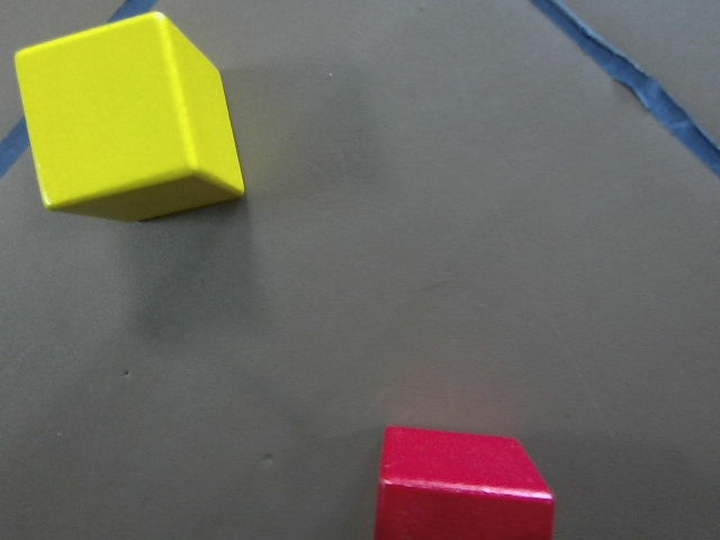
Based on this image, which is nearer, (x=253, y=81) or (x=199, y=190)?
(x=199, y=190)

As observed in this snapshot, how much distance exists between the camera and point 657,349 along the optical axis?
0.188 metres

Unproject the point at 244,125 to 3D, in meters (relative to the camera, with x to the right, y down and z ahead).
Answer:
(-0.044, -0.056, 0.198)

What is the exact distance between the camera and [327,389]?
19.7 centimetres

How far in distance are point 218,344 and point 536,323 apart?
0.391 feet

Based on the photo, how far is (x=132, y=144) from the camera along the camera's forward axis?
151 millimetres

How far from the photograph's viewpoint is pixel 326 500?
0.198 m

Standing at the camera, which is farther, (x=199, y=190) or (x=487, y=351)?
(x=487, y=351)

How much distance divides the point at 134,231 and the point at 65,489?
10.6cm

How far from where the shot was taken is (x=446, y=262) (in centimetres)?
19.3

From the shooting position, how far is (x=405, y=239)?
7.66 inches

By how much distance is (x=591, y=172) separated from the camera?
18.9cm

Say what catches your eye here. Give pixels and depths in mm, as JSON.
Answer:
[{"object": "yellow block", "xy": [129, 117], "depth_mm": 151}, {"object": "red block", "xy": [464, 485], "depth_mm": 148}]

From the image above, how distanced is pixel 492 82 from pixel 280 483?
0.555 ft

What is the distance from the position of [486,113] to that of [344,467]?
0.466 feet

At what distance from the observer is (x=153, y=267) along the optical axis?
0.664ft

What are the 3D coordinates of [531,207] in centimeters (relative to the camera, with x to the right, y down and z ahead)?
(6.2, -2.4, 19.1)
